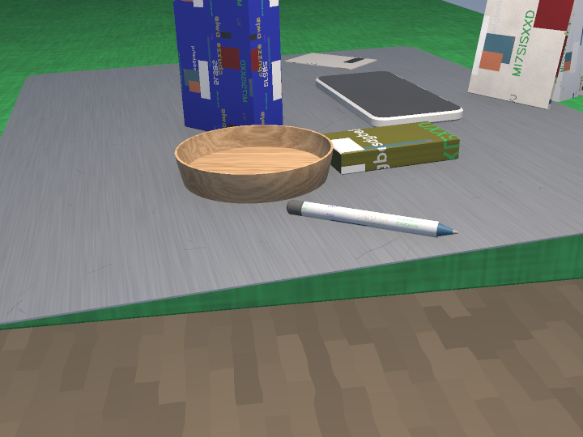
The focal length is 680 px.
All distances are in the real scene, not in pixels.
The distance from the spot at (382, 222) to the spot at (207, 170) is 12.6 cm.
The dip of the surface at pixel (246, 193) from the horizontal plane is 78°.
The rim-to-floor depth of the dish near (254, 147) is 1.4 cm.
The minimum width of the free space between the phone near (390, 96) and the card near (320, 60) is 5.3 cm.
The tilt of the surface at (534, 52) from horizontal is 78°.
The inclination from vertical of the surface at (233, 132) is 9°.
